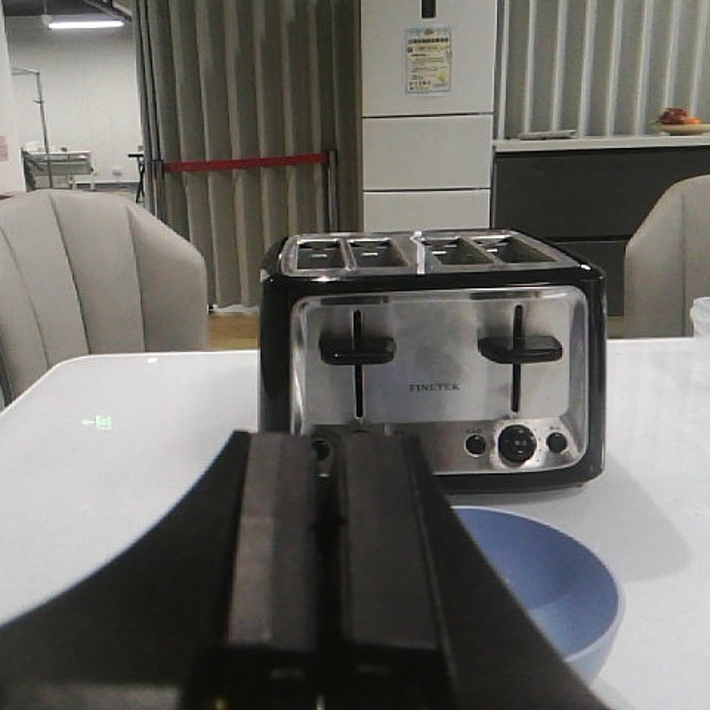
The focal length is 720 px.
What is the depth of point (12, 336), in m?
1.383
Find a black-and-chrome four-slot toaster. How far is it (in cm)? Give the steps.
Location: (459, 340)
Edges: (261, 360), (604, 360)
Span in pixels = 604 - 261 = 343 px
Real span: about 24.8 cm
Distance from the camera = focal length * real span / span in pixels = 720 * 24.8 / 343 = 52.1 cm
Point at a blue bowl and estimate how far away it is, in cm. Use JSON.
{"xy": [556, 577], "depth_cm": 39.7}
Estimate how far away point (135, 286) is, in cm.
163.3
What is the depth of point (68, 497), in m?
0.570
